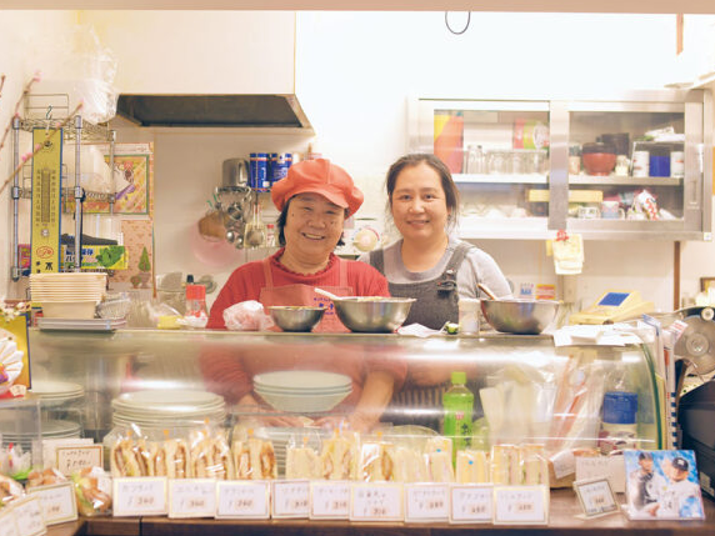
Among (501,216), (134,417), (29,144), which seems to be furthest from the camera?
(501,216)

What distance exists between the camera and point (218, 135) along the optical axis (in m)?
4.72

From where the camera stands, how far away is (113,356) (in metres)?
2.02

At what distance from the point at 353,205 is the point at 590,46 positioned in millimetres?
2952

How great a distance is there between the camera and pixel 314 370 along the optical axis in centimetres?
200

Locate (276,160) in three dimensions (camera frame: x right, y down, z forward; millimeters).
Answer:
(-518, -689, 4543)

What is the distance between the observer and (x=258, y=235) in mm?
4563

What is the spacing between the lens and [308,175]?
2670 mm

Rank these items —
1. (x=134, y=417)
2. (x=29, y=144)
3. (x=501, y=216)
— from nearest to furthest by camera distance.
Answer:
(x=134, y=417)
(x=29, y=144)
(x=501, y=216)

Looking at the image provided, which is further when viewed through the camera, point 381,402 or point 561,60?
point 561,60

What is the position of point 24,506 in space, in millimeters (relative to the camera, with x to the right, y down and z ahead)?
(-726, 520, 1523)

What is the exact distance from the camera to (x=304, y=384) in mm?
1967

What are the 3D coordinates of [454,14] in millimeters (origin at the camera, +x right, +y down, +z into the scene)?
(650, -1709, 4823)

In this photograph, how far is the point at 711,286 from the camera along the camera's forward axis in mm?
4825

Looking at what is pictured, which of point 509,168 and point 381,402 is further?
point 509,168

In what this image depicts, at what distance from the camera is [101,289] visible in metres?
2.09

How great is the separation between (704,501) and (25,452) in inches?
69.6

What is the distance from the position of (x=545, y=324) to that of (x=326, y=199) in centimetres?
98

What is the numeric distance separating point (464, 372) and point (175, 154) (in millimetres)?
3306

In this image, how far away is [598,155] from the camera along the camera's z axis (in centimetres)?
461

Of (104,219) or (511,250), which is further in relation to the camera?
(511,250)

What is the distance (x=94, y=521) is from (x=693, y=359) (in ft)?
7.62

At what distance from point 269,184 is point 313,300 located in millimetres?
1945
